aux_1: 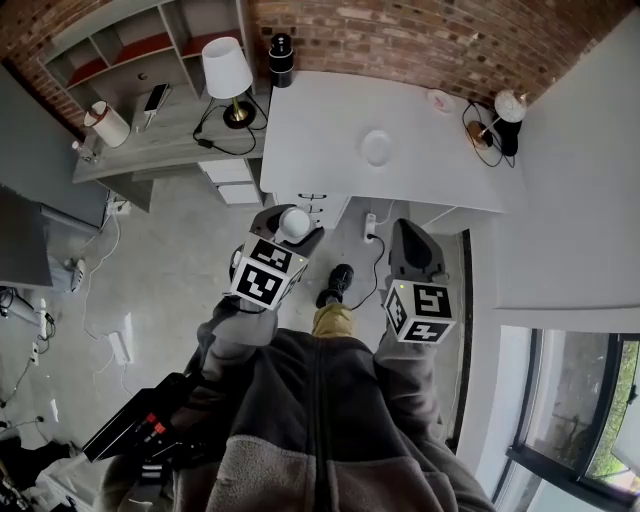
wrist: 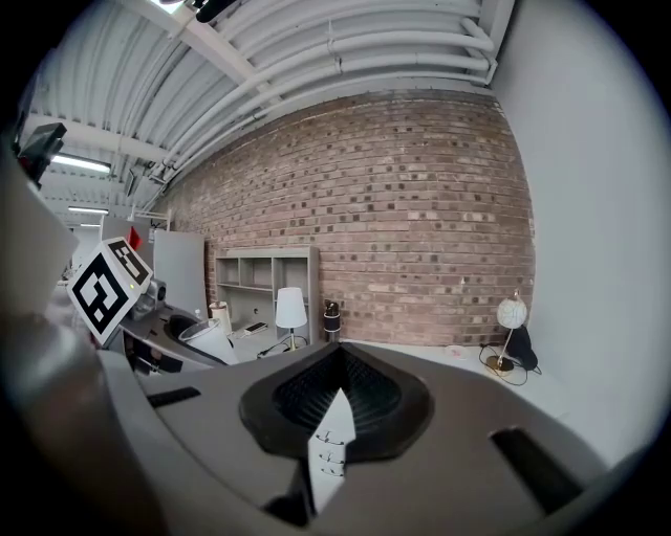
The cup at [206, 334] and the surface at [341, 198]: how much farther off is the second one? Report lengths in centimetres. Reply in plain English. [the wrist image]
Taking the cup at [206, 334] as the reference, the surface at [341, 198] is farther away by 78 centimetres.
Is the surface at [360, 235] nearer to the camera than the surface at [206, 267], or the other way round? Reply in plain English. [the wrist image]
Measured from the camera, the closer of the surface at [206, 267] and the surface at [360, 235] is the surface at [360, 235].
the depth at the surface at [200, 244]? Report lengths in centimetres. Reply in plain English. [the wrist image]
The distance from the camera to the surface at [200, 244] is 126 centimetres.
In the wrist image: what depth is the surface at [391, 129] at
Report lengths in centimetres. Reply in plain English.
The surface at [391, 129] sits 79 centimetres from the camera.
